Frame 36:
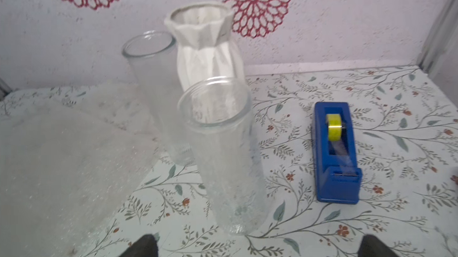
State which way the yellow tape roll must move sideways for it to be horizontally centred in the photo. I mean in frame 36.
left
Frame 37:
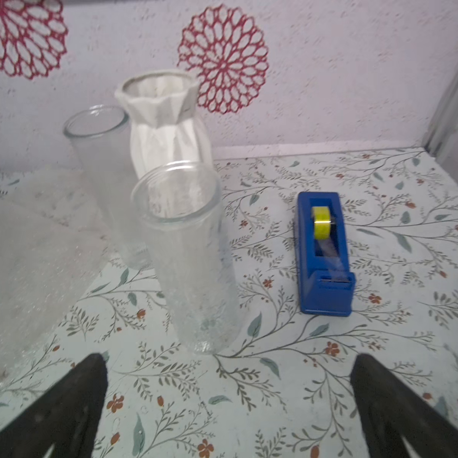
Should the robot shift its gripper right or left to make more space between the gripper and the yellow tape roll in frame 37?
left
